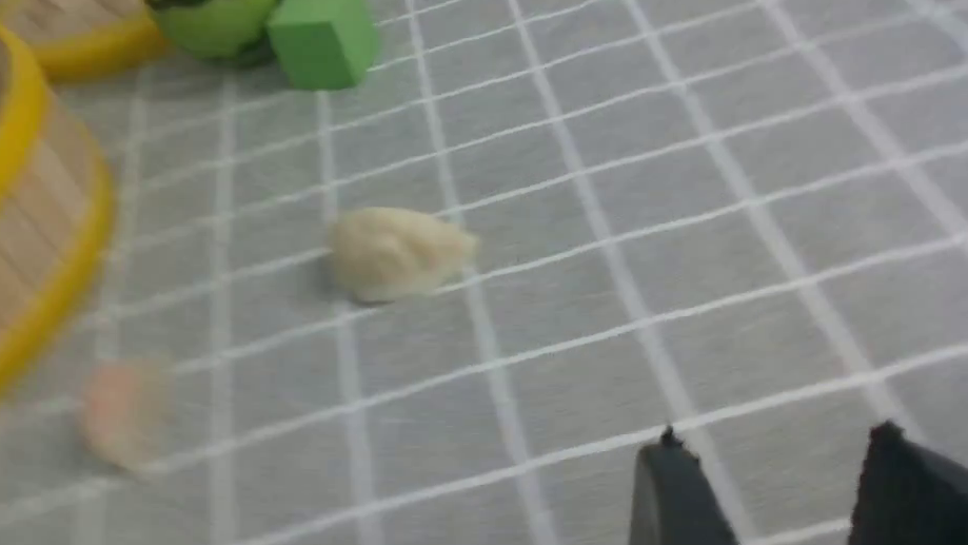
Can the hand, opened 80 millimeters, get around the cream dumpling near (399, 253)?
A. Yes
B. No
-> A
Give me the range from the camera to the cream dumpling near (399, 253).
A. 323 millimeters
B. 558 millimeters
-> A
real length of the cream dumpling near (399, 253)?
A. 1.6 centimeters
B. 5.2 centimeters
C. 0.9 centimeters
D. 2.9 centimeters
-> B
